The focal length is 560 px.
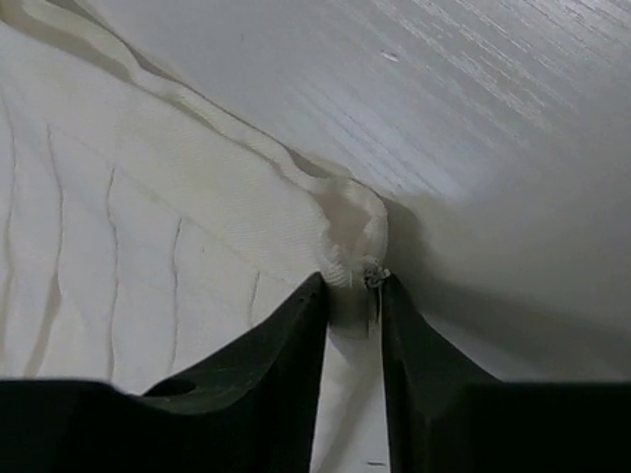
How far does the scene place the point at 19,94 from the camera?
22.8 cm

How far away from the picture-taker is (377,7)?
126 mm

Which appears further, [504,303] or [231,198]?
[231,198]

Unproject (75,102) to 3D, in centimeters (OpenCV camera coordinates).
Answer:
(-8.6, -4.8, 20.7)

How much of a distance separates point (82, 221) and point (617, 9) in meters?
0.206

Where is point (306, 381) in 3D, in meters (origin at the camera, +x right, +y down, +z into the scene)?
(-0.001, 0.026, 0.100)

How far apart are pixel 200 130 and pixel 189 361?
0.091 metres

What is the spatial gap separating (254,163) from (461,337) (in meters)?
0.075

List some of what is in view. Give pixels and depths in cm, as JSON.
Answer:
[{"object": "pleats", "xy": [51, 245], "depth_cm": 26.1}]

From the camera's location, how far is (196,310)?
0.203 m

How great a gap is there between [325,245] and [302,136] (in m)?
0.030

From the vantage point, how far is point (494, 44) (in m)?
0.111

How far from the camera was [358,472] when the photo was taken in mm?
183

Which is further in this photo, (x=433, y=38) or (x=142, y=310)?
(x=142, y=310)

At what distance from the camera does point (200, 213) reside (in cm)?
18.4

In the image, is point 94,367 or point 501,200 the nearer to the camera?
point 501,200

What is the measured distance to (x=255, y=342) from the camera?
9.8cm

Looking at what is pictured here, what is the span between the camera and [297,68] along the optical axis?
0.483ft
